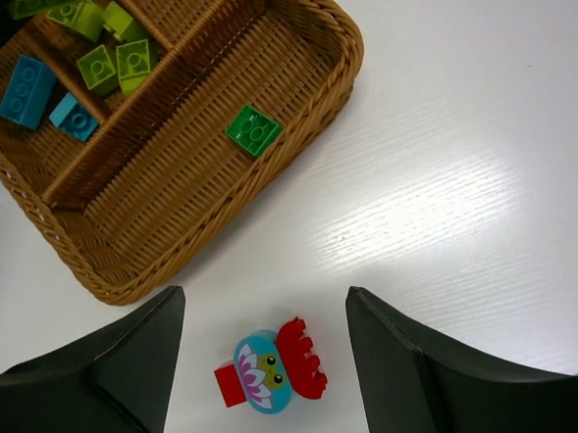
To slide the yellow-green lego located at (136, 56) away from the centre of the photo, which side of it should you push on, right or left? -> right
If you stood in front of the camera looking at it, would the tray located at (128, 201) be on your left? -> no
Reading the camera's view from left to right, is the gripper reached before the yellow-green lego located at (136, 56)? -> no
